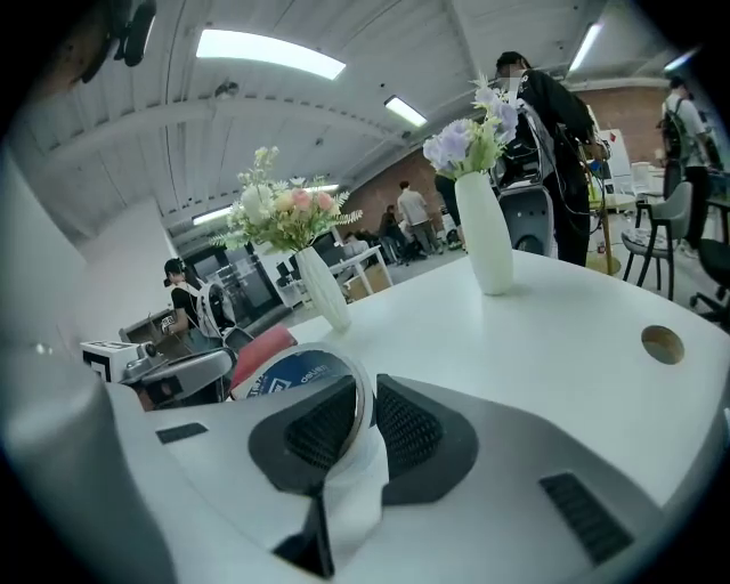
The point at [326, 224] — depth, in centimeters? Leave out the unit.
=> 35.0
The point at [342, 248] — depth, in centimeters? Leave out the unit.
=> 235.3
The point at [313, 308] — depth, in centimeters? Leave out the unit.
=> 405.1
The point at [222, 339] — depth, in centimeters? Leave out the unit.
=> 106.9
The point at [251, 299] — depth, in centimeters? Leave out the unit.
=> 409.0
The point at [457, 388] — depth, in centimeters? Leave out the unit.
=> 15.9
